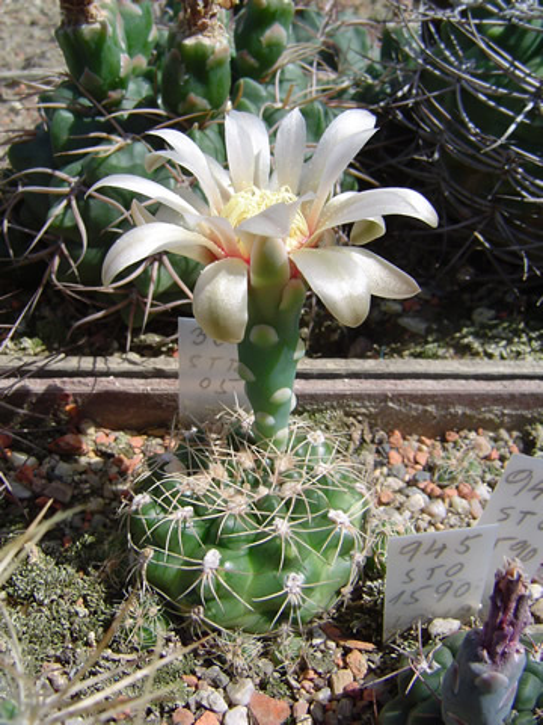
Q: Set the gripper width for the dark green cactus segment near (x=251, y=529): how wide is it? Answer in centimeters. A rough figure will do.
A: 5
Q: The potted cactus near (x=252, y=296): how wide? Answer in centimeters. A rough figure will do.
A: 7
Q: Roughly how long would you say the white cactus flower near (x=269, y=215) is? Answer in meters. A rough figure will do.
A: 0.07
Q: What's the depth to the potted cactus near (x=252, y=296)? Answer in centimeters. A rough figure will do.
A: 25
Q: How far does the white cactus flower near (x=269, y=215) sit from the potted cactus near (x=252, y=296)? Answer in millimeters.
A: 25
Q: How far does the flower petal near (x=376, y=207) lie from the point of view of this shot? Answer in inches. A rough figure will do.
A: 9
